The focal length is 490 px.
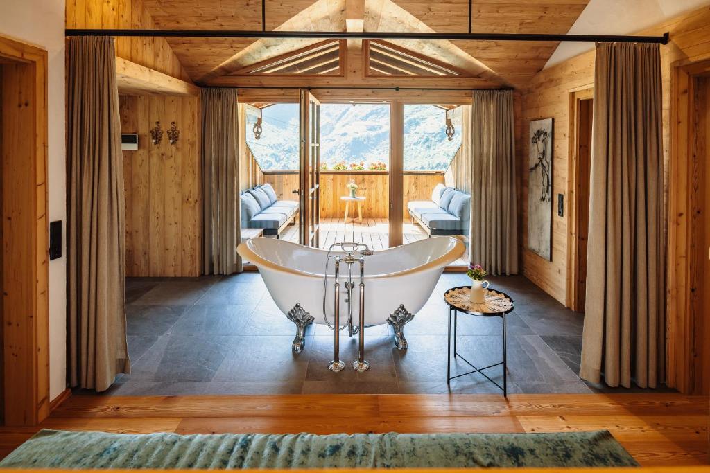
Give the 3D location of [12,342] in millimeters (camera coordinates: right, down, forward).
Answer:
(-1816, 563, 2627)

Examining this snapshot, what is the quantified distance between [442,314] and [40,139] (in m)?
3.48

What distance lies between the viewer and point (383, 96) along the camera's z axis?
6.16 meters

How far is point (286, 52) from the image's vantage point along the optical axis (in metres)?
6.00

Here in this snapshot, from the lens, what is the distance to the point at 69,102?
2.88m

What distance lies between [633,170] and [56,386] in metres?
3.64

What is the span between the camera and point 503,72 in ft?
18.7

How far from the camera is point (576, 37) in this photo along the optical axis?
9.48ft

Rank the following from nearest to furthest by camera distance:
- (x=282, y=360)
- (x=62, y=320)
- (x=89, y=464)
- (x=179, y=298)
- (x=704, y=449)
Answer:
(x=89, y=464) → (x=704, y=449) → (x=62, y=320) → (x=282, y=360) → (x=179, y=298)

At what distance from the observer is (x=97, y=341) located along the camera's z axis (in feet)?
9.70

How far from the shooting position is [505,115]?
6027 millimetres

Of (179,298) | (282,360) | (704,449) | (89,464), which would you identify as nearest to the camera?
(89,464)

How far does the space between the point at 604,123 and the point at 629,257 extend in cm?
82

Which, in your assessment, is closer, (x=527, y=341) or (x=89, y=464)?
(x=89, y=464)

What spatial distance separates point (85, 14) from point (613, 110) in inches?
147

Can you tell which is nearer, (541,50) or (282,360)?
(282,360)

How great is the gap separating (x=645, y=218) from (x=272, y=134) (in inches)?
185

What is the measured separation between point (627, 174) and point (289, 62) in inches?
169

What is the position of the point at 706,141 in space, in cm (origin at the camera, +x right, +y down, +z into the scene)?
(215, -58, 303)

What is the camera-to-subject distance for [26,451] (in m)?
2.16

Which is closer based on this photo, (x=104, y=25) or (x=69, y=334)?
(x=69, y=334)

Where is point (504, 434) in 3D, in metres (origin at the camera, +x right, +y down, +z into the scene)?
(0.73, 0.97, 2.41)

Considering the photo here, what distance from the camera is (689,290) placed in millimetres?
3043
